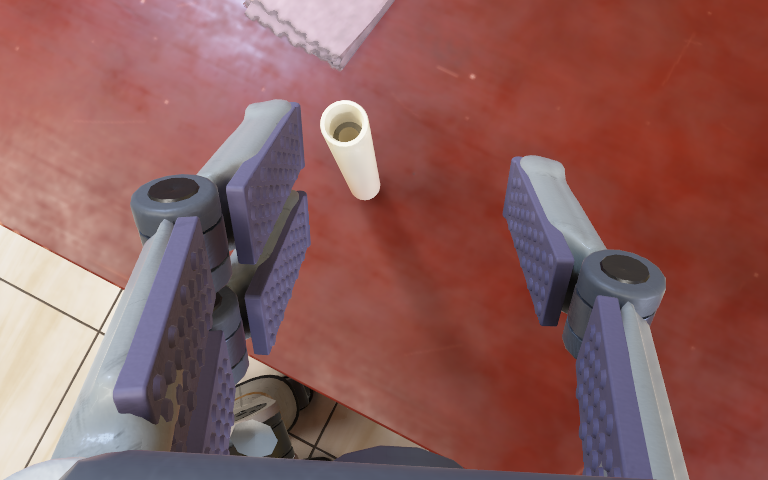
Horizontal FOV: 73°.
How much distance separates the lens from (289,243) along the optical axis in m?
0.134

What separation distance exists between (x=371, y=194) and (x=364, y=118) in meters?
0.106

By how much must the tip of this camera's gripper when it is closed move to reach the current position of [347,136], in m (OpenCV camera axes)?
(-0.021, -0.038, 0.093)

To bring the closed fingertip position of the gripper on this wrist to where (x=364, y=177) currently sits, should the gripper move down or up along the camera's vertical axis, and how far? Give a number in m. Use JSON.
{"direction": "up", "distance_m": 0.023}

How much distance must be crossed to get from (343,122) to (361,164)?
2.1 cm

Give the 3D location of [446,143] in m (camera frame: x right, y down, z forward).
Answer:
(0.039, -0.060, 0.324)

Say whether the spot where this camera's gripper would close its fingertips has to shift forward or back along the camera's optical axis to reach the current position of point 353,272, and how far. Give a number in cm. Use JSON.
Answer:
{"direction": "forward", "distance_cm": 18.6}

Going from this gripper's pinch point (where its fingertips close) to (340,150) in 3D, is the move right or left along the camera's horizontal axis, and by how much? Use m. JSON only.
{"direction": "left", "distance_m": 0.022}

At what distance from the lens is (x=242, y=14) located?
13.22 inches

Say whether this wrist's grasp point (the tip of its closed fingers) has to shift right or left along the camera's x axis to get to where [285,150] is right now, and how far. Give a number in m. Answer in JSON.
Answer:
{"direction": "left", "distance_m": 0.029}

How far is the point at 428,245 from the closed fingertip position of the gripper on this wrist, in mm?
188

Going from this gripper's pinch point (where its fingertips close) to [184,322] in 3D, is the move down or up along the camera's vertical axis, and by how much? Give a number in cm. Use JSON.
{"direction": "down", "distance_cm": 1.8}

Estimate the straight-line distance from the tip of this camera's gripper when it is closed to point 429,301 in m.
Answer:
0.190

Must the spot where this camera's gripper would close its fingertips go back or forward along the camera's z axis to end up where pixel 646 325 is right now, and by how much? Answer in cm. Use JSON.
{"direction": "back", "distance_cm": 4.0}

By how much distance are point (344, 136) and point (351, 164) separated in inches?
0.50

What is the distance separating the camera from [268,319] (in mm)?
118

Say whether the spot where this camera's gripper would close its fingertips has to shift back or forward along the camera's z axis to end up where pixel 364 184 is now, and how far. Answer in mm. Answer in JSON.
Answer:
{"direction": "forward", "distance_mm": 134}

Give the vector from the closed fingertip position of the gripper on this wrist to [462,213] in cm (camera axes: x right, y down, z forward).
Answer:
(4.3, -0.9, 18.8)

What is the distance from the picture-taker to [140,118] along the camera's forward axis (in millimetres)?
332

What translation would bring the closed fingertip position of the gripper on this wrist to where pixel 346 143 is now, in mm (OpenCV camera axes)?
(-19, -29, 62)
